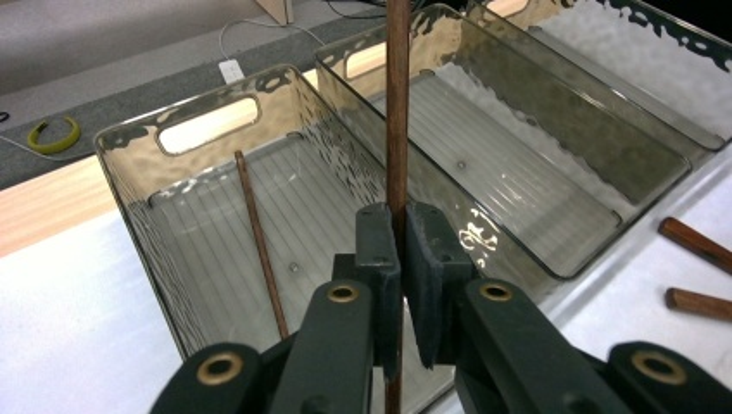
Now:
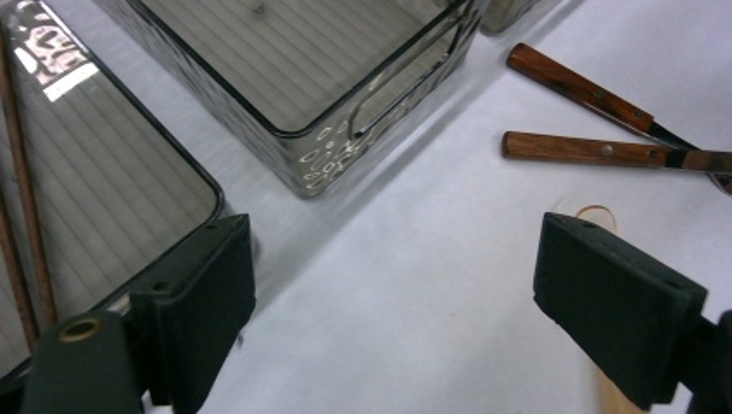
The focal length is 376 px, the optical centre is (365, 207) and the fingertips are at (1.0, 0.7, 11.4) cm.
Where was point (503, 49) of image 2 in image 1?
[652, 218]
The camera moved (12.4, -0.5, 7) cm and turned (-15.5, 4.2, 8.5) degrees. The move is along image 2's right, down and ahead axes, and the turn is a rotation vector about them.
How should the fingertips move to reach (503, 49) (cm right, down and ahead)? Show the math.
Match in image 1: (652, 218)
Lens distortion: small
Corrected for the turn = (652, 218) rotated by (15.5, -4.2, -8.5) degrees = (613, 76)
Disparity in x = 613 - 503 = 110 px
Pixels from centre = 613 - 365 = 248 px
Depth = (focal length · move right - pixels from centre · move ahead) / disparity = (376 · 12.4 - 248 · 7) / 110 = (4662.4 - 1736) / 110 = 2926.4 / 110 = 26.6 cm
Right of the camera ≈ 9.8 cm
Down from the camera ≈ -11.3 cm
From the fingertips = (right, down, depth) - fingertips = (9.8, -11.3, 26.6) - (1.0, 0.7, 11.4) = (8.8, -12.0, 15.2) cm
Would closing now pinch that exact spot? no
